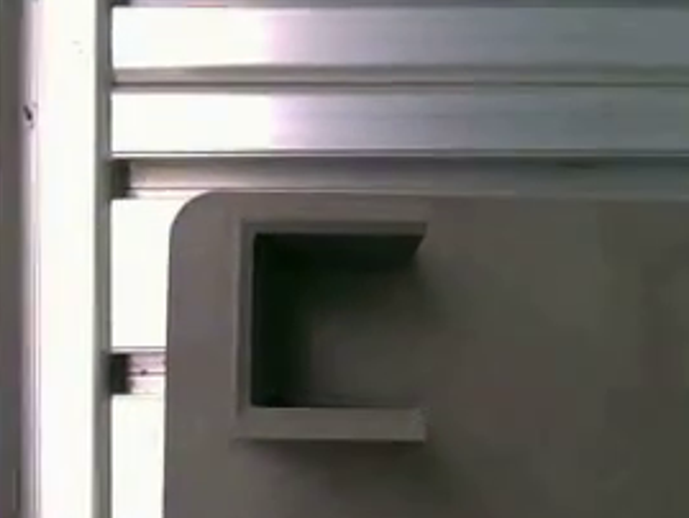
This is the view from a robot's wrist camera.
The camera is separated from the grey fixture plate at (633,501) by 19.8 cm.
The estimated depth of the point at (680,355) from the camera is 20.1 cm.
In camera coordinates, the point at (580,447) has a depth of 19.9 cm.
The camera is separated from the point at (423,198) by 20.7 cm.
